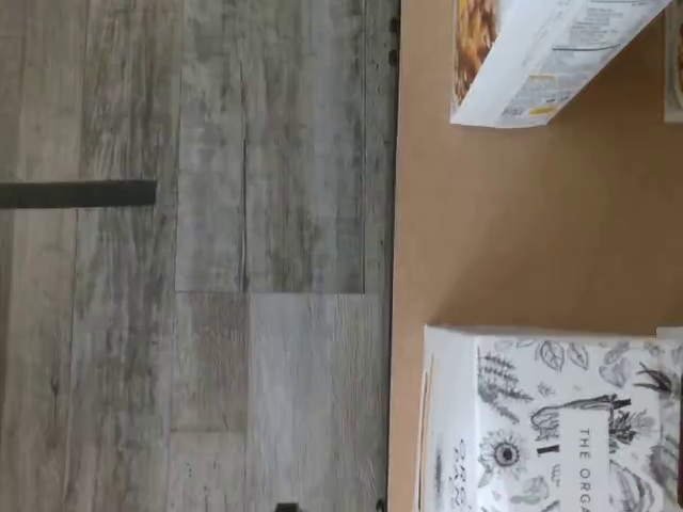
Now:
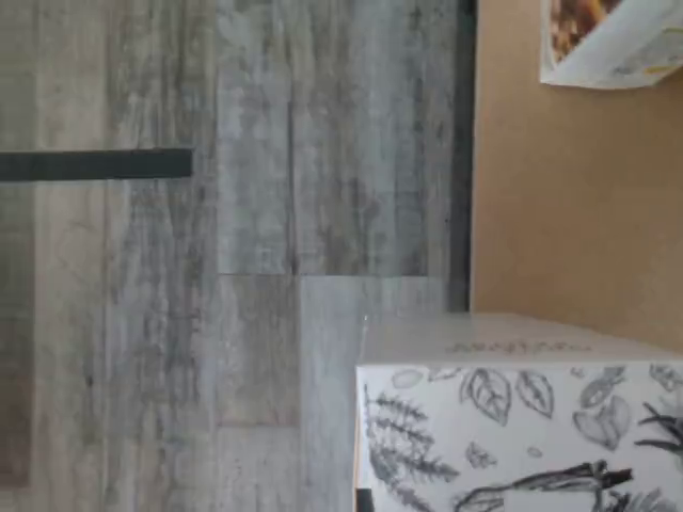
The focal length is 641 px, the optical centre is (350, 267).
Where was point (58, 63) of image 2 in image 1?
[39, 105]
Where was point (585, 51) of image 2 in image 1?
[473, 96]
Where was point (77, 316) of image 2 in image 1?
[46, 329]
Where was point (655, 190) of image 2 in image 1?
[550, 214]
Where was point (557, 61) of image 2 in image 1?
[458, 105]
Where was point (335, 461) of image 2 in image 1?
[279, 464]
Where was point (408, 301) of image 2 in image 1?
[347, 316]
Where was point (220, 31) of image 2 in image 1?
[183, 78]
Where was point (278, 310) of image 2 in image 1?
[229, 325]
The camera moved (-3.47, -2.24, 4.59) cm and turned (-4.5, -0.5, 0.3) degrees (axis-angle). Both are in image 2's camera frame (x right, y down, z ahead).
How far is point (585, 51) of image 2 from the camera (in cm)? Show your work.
In image 1: (473, 96)
Lens distortion: small
Without the rotation = (473, 96) rotated by (4.5, 0.5, -0.3) degrees = (481, 40)
Parallax in x = 481 − 585 = -104 px
Pixels from centre = 481 − 350 = 131 px
Depth = (focal length × move right − pixels from centre × move ahead) / parallax = (641 × (-3.47) − 131 × 4.59) / (-104) = (-2224.27 − 601.29) / (-104) = -2825.56 / (-104) = 27.2 cm
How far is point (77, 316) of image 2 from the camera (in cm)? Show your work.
In image 1: (46, 329)
Lens distortion: small
Without the rotation = (46, 329) rotated by (4.5, 0.5, -0.3) degrees = (54, 280)
Parallax in y = 280 − 316 = -36 px
Pixels from centre = 280 − 267 = 13 px
Depth = (focal length × move down − pixels from centre × move ahead) / parallax = (641 × (-2.24) − 13 × 4.59) / (-36) = (-1435.84 − 59.67) / (-36) = -1495.51 / (-36) = 41.5 cm
